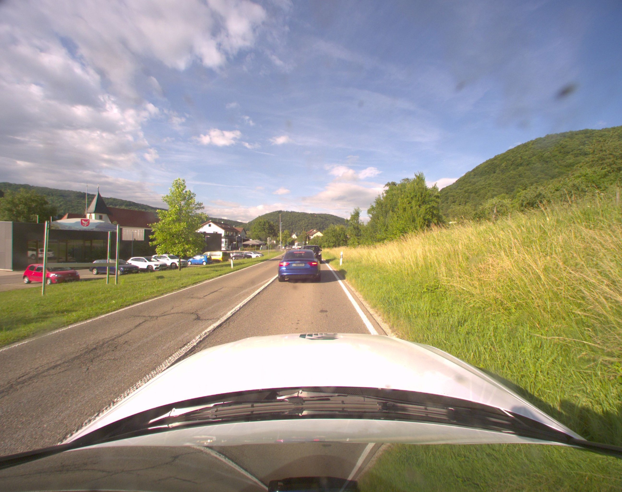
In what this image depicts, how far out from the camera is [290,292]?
7.61 meters

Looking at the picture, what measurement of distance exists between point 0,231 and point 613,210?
145 ft

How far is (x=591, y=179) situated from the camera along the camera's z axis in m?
31.6

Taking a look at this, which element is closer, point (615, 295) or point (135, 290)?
point (615, 295)

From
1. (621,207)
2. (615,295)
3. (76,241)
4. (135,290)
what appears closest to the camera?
(615,295)

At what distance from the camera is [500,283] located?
14.8 ft

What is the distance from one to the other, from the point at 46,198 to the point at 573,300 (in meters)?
87.9

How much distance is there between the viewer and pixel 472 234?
9630 millimetres

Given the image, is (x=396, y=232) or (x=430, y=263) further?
(x=396, y=232)

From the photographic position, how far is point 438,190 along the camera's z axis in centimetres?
2757

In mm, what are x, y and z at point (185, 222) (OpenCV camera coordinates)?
(-11150, -1887, 19995)

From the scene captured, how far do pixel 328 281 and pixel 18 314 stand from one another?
30.8 ft

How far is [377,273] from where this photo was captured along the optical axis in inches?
387

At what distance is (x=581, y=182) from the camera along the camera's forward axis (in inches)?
1249

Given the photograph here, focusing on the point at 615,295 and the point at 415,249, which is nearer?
the point at 615,295

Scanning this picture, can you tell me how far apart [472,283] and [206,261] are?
35.1 m

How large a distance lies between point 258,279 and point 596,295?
10056 millimetres

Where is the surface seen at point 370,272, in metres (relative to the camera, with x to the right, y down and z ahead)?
(2.52, 1.27, 10.59)

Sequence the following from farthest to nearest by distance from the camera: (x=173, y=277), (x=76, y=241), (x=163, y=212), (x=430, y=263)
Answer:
1. (x=76, y=241)
2. (x=163, y=212)
3. (x=173, y=277)
4. (x=430, y=263)

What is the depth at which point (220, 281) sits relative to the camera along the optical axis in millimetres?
10403

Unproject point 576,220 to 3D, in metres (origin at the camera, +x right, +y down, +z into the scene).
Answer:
(7.20, -0.65, 6.43)

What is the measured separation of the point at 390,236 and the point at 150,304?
59.2 feet

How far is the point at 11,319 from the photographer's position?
6087 millimetres
